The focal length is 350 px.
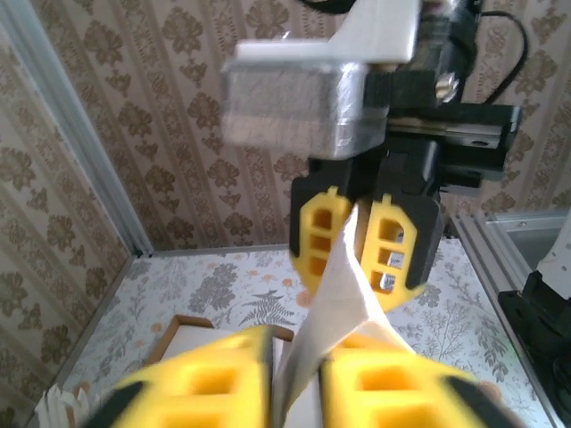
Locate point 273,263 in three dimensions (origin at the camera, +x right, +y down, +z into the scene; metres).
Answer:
(-0.031, 0.101, 0.717)

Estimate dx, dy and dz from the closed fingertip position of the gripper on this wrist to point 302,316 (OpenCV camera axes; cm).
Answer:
(2.1, 14.3, 50.8)

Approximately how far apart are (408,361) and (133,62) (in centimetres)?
66.6

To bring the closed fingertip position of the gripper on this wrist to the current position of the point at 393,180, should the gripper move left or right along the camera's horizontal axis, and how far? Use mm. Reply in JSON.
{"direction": "right", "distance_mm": 40}

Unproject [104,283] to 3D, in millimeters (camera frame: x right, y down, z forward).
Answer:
(-394, 147, 740)

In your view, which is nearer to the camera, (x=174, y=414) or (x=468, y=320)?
(x=174, y=414)

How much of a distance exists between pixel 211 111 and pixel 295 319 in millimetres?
404

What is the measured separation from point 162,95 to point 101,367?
1.582ft

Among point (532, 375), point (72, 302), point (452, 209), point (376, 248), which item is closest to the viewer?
point (376, 248)

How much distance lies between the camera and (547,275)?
1.370ft

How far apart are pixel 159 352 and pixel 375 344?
1.744 ft

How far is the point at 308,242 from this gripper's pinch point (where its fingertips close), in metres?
0.069

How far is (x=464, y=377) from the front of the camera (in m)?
0.064

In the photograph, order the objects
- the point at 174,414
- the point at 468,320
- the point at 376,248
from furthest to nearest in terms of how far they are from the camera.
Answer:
the point at 468,320 > the point at 376,248 > the point at 174,414

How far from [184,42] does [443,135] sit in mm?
552

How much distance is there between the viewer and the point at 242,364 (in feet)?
0.230

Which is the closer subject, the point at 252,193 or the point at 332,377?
the point at 332,377

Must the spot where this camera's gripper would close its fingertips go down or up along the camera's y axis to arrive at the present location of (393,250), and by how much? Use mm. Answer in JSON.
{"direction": "up", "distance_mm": 20}

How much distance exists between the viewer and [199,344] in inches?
20.89

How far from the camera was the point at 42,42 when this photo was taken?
0.572m

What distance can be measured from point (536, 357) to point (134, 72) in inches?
30.42

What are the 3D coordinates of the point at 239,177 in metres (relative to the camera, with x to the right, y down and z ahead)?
(-0.102, -0.076, 0.723)

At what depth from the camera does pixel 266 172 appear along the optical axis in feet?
2.330

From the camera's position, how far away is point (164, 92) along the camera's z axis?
0.622 metres

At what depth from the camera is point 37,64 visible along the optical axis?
0.583m

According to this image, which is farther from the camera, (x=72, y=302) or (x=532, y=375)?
(x=72, y=302)

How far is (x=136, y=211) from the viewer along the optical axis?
800 millimetres
